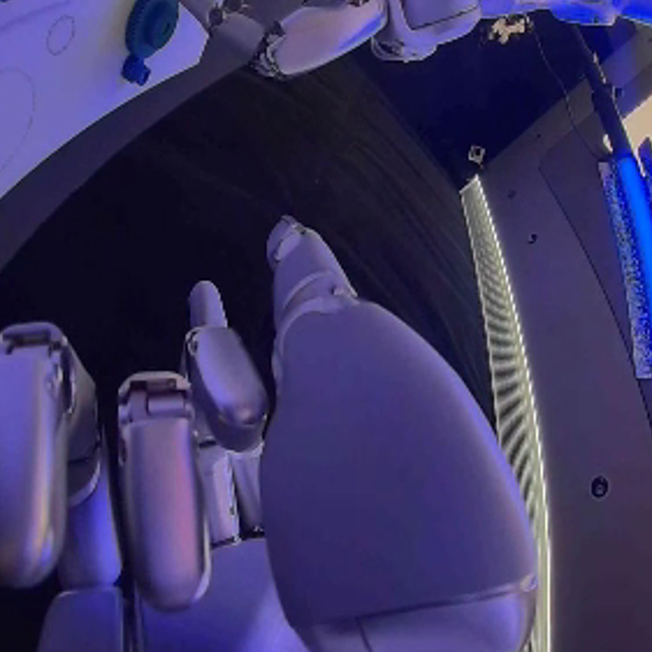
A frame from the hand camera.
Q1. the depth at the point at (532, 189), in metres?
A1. Estimated at 2.253 m.

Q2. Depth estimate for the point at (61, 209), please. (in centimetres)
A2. That's 25.4 cm.

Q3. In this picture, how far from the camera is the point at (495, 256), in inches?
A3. Around 93.5 in.

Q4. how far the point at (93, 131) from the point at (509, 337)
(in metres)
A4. 2.339 m

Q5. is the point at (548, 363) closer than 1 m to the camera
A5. No.

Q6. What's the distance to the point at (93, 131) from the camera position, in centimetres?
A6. Its depth is about 25.3 cm.

